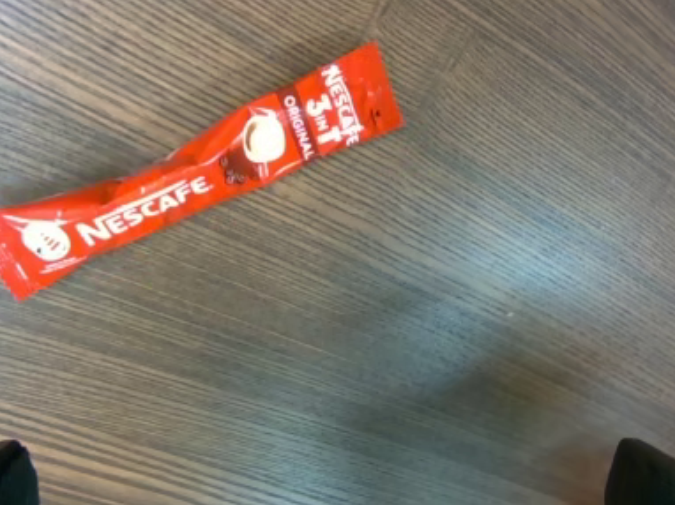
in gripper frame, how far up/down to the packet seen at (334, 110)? up: 0.033 m
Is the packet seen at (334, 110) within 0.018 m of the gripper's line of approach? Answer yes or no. no
